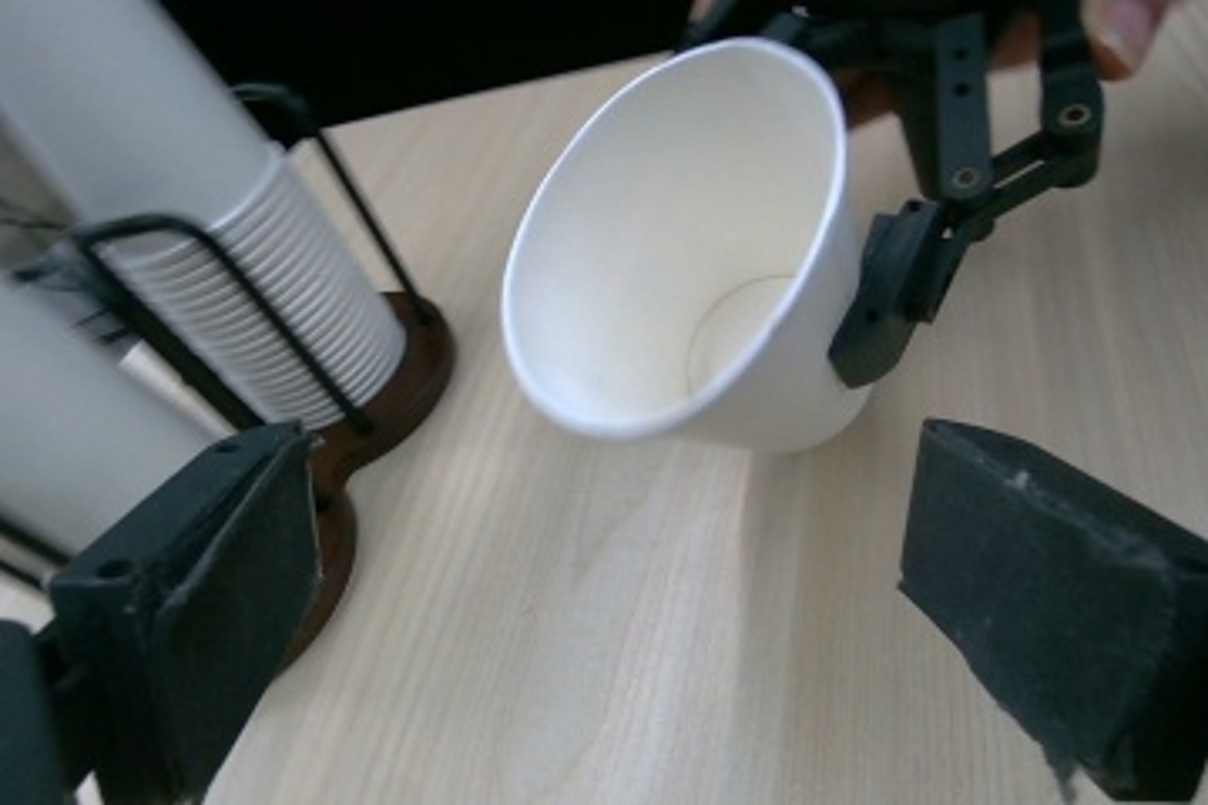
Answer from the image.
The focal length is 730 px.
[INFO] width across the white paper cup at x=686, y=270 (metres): 0.082
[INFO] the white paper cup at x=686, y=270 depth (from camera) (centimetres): 20.4
